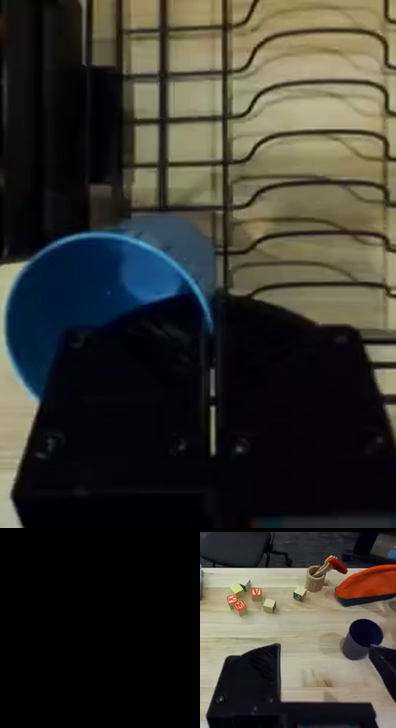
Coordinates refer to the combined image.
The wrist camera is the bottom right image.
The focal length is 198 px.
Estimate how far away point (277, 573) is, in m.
0.678
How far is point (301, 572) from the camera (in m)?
0.681
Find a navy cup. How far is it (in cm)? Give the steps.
Pixel: (361, 638)
Endpoints: (343, 655), (375, 623)
Size in the image = √((375 − 343)² + (655 − 623)²) = 45 px
Real size ≈ 11.3 cm
Depth = focal length × real size / size in the image = 198 × 11.3 / 45 = 49.7 cm
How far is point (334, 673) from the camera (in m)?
0.510
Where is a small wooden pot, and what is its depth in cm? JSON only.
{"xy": [315, 580], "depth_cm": 59.2}
